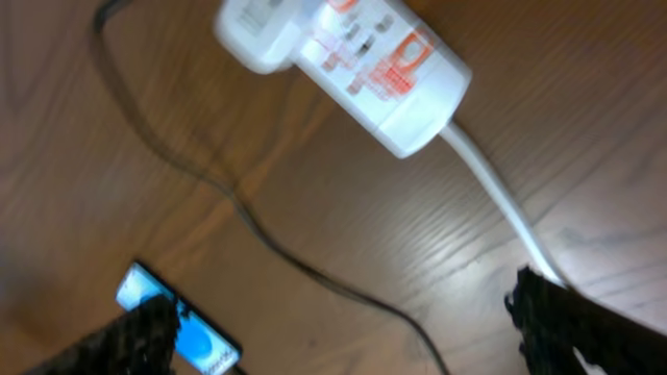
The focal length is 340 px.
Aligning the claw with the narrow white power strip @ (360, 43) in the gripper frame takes two centimetres right and six centimetres up.
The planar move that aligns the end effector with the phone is fourteen centimetres left and twenty-six centimetres down.
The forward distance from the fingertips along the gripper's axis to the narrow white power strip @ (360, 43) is sixteen centimetres.
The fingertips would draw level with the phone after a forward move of twenty centimetres.
